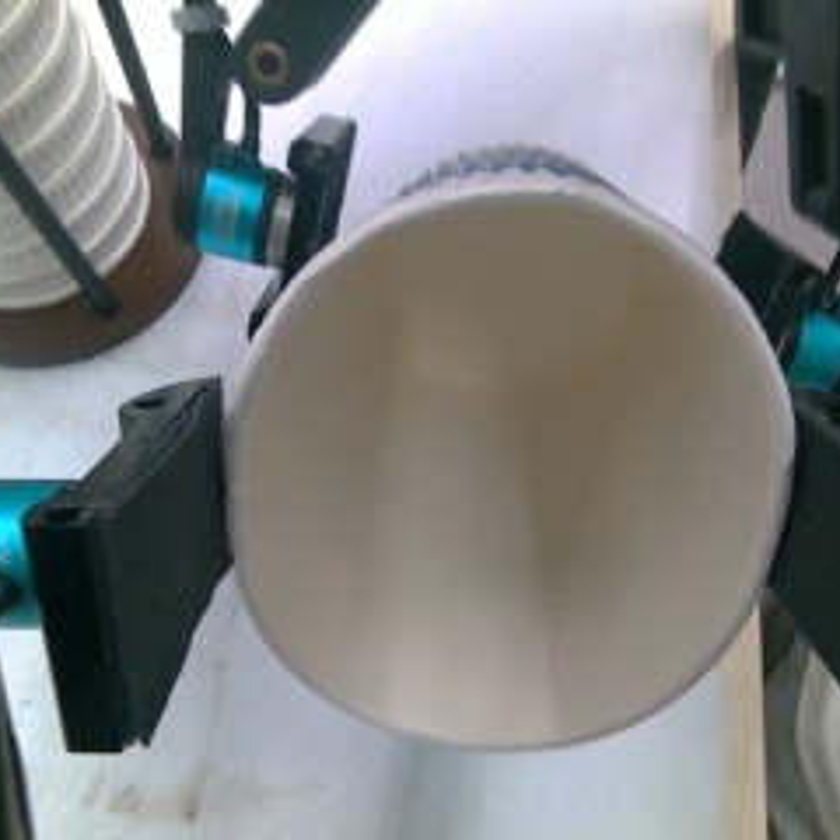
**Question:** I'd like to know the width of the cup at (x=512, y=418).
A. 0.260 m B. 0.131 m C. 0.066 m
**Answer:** C. 0.066 m

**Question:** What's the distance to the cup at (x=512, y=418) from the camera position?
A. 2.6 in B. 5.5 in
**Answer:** B. 5.5 in

